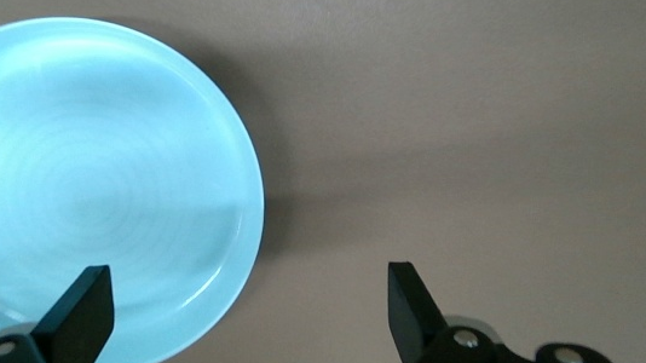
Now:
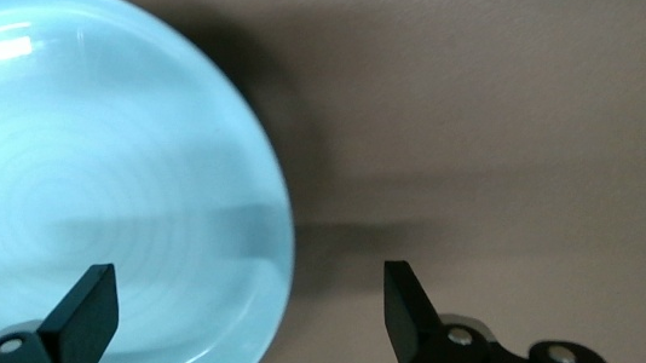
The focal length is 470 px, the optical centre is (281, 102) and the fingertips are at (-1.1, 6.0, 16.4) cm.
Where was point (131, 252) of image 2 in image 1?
[138, 224]
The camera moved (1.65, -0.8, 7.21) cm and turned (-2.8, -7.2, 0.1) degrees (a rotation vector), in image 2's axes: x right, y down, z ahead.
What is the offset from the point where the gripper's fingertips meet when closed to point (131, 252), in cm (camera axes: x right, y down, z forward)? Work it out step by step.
Same point in image 1: (138, 224)
Lens distortion: small
Without the rotation = (138, 224) rotated by (2.8, 7.2, -0.1) degrees = (202, 197)
Shift in x = 202 − 131 = 71 px
Pixels from centre = 202 − 281 = -79 px
Depth = (focal length × move right − pixels from centre × move ahead) / shift = (470 × 1.65 − (-79) × 7.21) / 71 = (775.5 − (-569.59)) / 71 = 1345.09 / 71 = 18.9 cm
Right of the camera = (x − centre x) × depth / focal length = (131 − 281) × 18.9 / 470 = -6.0 cm
Down from the camera = (y − centre y) × depth / focal length = (252 − 102) × 18.9 / 470 = 6.0 cm
From the fingertips = (right, down, depth) − fingertips = (-6.0, 6.0, 18.9) − (-1.1, 6.0, 16.4) = (-4.9, 0.0, 2.5) cm
Would closing now pinch that exact spot? no
